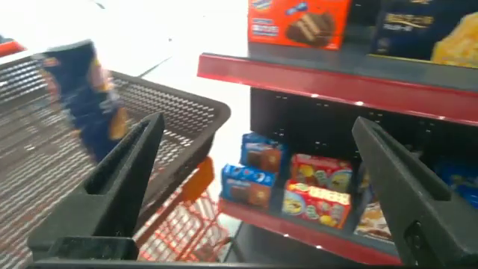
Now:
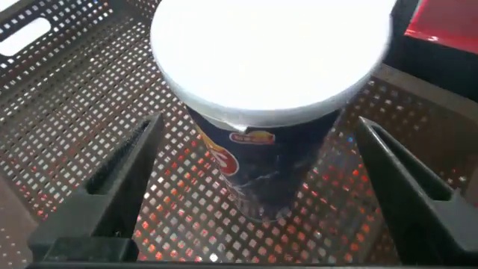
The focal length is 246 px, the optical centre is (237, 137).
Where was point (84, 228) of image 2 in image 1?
on the gripper
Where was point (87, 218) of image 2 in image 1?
on the gripper
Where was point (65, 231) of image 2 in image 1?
on the gripper
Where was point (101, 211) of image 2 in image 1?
on the gripper
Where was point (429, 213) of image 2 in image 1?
on the gripper
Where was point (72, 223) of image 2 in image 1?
on the gripper
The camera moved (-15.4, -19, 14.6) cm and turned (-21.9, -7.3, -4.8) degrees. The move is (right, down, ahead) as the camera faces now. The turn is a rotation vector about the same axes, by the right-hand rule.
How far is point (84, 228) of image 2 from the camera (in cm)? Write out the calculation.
Same point in image 1: it moves with the camera, so can't triangulate
Depth by eye ≈ 6.5 cm
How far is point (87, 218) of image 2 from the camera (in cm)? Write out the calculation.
Same point in image 1: it moves with the camera, so can't triangulate
Depth by eye ≈ 6.7 cm
